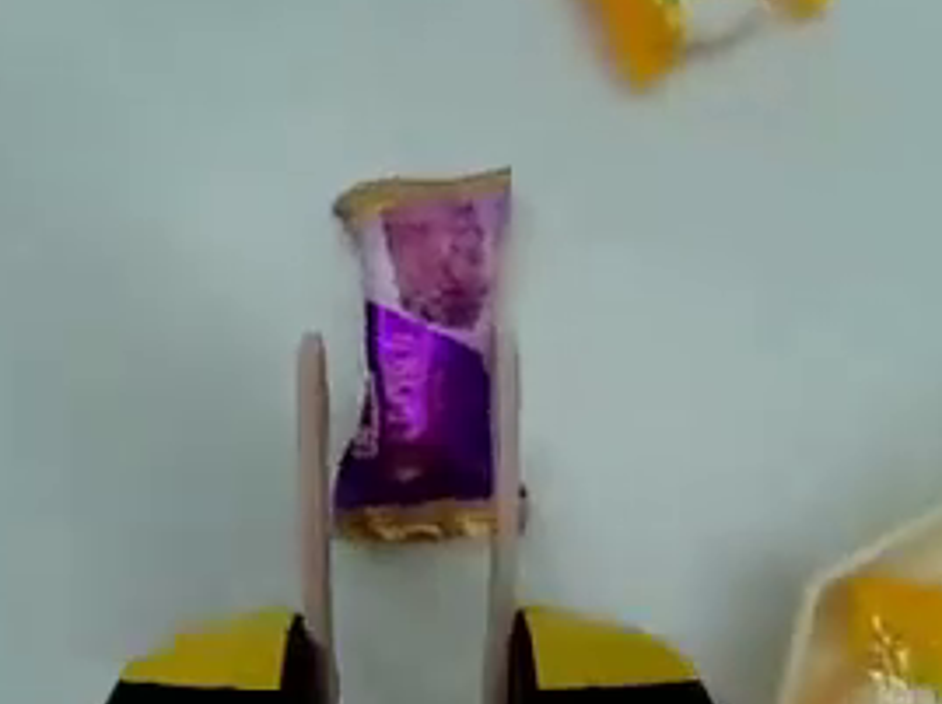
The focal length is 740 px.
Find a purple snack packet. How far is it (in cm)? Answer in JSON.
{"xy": [425, 232], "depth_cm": 17.3}
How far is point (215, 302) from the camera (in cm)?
18.4
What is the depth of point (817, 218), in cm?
17.0
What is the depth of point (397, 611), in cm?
15.5
